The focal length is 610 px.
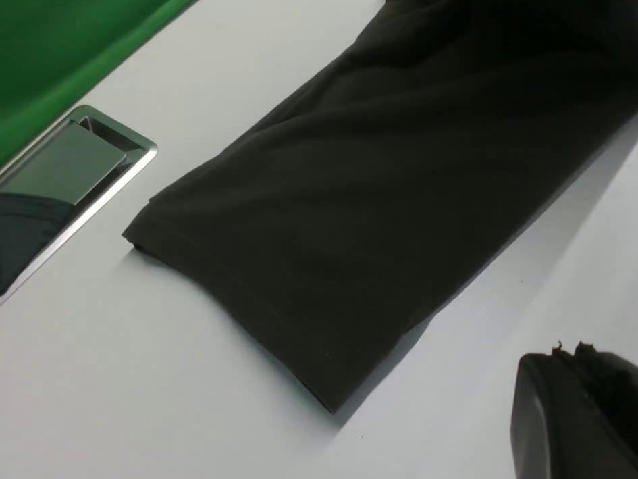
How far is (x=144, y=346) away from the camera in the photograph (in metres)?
0.434

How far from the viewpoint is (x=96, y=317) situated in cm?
45.7

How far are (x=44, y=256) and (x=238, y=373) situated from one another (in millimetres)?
206

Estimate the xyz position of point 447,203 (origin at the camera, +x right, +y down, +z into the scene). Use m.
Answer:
(0.087, -0.025, 0.411)

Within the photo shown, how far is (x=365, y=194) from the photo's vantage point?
0.425m

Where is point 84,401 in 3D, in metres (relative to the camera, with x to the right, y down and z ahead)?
(-0.160, 0.110, 0.421)

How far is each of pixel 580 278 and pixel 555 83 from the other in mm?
153

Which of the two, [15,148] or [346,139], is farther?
[15,148]

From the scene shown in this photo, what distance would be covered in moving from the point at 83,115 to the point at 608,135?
18.01 inches

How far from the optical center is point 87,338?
448 millimetres

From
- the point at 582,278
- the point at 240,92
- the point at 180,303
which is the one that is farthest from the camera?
the point at 240,92

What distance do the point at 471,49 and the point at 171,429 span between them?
357 mm

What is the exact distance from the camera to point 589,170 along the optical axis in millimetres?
433

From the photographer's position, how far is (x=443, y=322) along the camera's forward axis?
394mm

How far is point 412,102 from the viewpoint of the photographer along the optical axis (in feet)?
1.498

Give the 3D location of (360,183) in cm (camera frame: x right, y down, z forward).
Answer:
(3.0, -4.0, 42.9)

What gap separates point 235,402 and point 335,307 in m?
0.089

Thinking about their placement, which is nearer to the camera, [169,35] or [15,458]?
[15,458]

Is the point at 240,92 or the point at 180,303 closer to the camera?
the point at 180,303

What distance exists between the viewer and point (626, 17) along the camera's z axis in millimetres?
424

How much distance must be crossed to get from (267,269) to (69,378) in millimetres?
159

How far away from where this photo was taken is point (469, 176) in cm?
41.9

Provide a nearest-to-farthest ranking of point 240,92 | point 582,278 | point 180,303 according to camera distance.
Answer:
point 582,278 < point 180,303 < point 240,92
